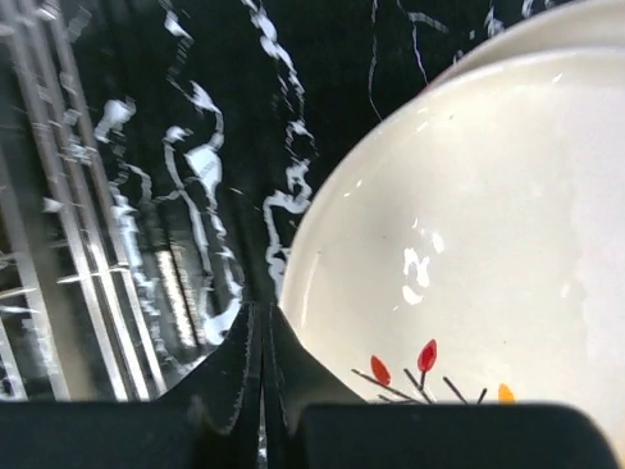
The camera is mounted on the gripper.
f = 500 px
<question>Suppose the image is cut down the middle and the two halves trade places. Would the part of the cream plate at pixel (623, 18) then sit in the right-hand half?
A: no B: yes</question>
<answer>A: no</answer>
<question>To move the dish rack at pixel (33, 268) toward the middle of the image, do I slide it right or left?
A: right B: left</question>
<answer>A: right</answer>
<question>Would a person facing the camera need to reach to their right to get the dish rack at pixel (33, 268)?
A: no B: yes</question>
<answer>B: yes</answer>
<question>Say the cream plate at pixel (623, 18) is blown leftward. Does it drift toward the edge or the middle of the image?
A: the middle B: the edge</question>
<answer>A: the middle</answer>
